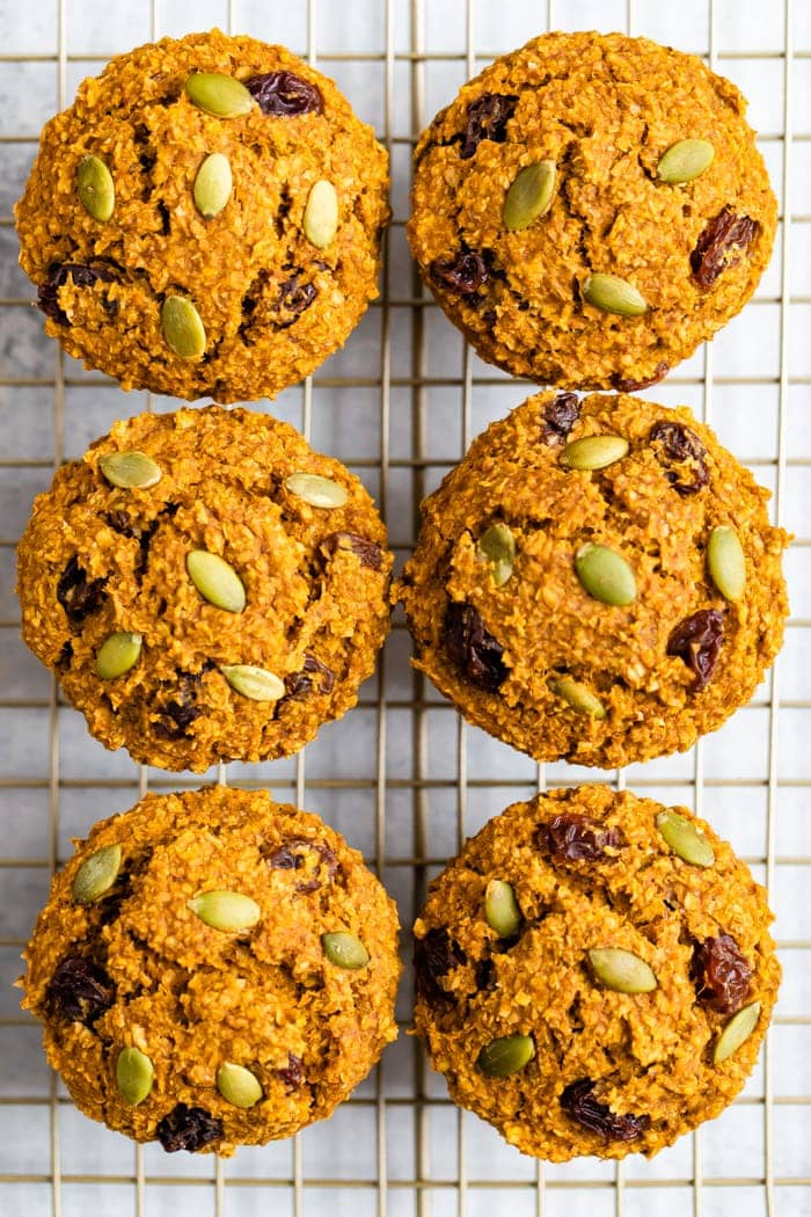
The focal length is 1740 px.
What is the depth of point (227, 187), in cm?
31.8
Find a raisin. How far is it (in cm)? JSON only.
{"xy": [578, 838], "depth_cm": 32.7}
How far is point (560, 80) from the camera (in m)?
0.326
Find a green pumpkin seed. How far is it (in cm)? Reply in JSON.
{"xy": [727, 562], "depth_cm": 31.6}
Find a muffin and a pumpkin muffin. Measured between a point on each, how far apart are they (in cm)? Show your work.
Muffin: pixel (596, 582), depth ≈ 31.3 cm
Pumpkin muffin: pixel (206, 588), depth ≈ 31.7 cm
Gap across the image ≈ 7.0 cm
Depth gap = 31.7 - 31.3 = 0.4 cm
Distance = √(gap across the image² + depth gap²) = √(7.0² + 0.4²) = 7.0 cm
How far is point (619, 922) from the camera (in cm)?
32.0
